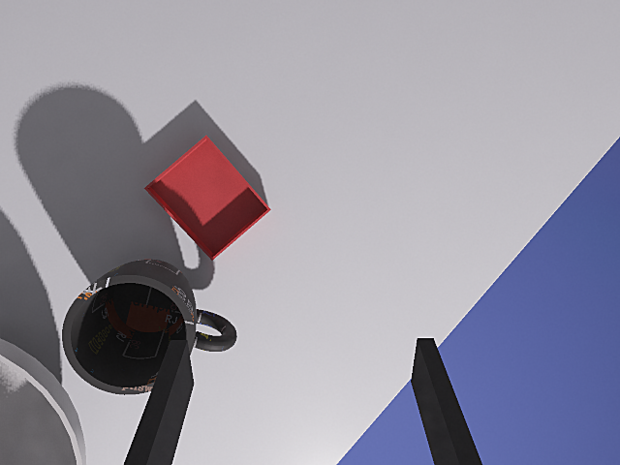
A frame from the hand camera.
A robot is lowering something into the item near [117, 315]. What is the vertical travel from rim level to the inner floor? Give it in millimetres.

about 71 millimeters

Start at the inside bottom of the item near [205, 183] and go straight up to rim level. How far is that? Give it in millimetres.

about 15 millimeters

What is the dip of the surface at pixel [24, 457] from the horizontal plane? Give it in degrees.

about 13 deg

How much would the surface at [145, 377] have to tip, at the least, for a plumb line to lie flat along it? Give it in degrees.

about 1 deg

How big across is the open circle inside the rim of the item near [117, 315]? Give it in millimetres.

about 63 millimeters

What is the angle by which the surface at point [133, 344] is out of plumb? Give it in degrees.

about 8 deg

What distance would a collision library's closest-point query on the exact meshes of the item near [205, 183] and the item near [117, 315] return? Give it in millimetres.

about 21 millimeters

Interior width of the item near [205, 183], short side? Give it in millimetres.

about 51 millimeters

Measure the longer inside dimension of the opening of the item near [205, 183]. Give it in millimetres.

about 63 millimeters

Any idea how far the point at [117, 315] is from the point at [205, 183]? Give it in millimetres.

about 113 millimeters

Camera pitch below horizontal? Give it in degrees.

about 76 deg

